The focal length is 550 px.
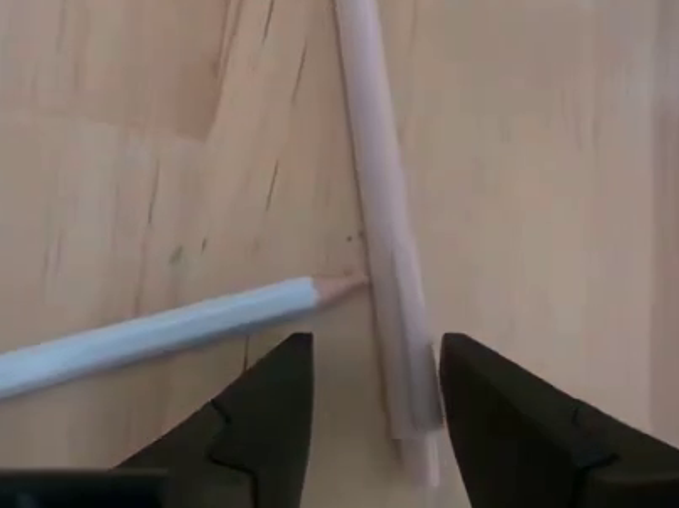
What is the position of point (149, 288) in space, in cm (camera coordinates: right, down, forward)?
(-3.6, 0.7, 10.2)

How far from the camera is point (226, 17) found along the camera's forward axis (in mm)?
114

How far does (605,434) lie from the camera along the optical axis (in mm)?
66

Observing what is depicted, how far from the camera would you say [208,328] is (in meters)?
0.101

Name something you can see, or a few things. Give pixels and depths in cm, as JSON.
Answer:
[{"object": "white pencil", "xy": [51, 367], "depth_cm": 9.2}, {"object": "pale beige pencil", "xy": [378, 243], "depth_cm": 11.5}]

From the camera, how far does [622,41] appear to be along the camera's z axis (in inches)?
5.55

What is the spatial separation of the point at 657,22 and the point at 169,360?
0.488 ft

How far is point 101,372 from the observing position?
0.098 m

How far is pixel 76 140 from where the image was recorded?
0.102 metres

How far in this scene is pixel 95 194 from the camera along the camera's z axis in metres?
0.101

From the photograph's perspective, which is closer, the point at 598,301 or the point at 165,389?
the point at 165,389

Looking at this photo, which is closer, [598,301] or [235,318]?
[235,318]

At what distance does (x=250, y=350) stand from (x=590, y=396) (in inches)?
3.06

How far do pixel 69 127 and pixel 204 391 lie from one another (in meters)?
0.056

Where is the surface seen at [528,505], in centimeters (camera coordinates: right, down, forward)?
(2.5, 3.3, 7.1)

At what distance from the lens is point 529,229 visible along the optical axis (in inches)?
4.93
